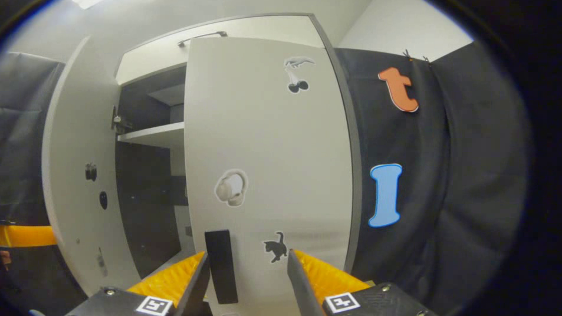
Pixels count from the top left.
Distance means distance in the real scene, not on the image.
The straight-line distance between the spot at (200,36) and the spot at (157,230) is 61.0 cm.
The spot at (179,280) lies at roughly 8.1 cm from the camera.
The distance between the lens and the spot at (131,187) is 36.0 cm.
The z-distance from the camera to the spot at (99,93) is 23.8 cm.
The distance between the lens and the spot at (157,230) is 43.9 cm.
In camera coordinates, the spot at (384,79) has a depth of 69.7 cm.
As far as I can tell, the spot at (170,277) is 8.2 cm from the camera.
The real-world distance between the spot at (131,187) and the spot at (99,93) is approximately 28.2 cm.
